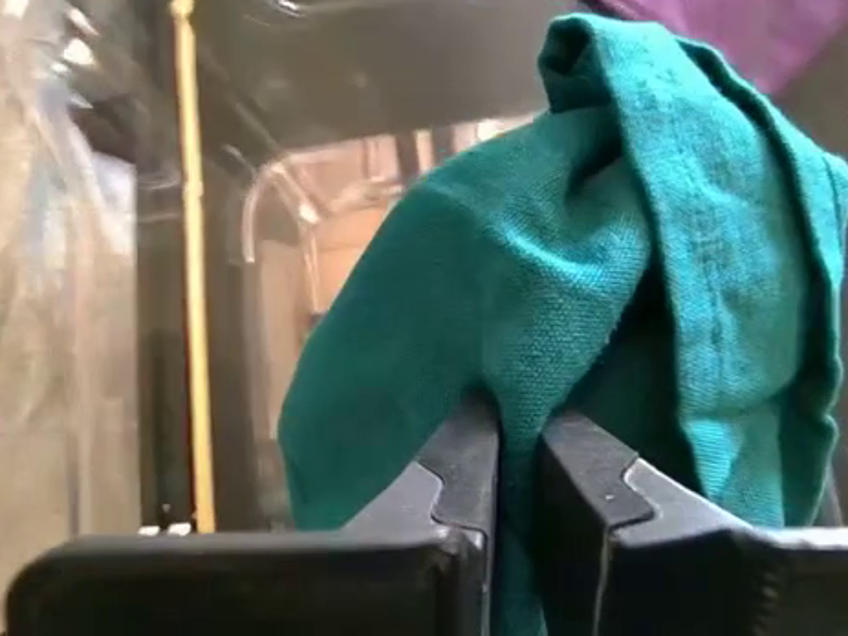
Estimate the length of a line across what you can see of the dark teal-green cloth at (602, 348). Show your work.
Real size: about 9.7 cm
Edge pixels: (391, 214), (822, 489)
Size in the image = sqrt((822 - 391)^2 + (489 - 214)^2) = 511 px
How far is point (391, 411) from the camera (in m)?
0.102
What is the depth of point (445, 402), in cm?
9.7
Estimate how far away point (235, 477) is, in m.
0.223
